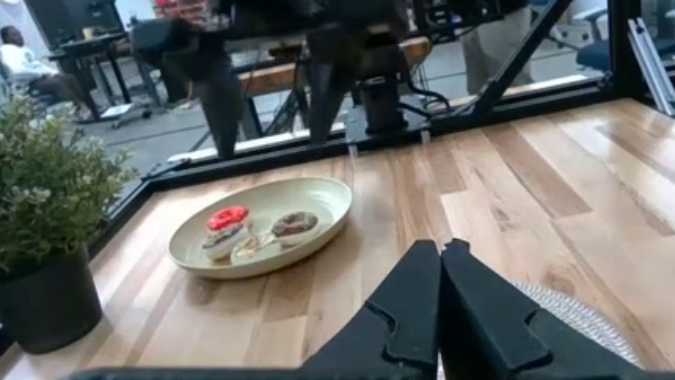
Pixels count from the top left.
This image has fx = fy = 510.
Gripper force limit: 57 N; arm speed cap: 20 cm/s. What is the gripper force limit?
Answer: 57 N
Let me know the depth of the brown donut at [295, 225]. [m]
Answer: 0.572 m
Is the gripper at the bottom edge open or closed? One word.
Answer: Closed
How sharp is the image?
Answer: The image is somewhat soft and blurry, especially in the background.
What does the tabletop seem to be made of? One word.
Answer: Wood
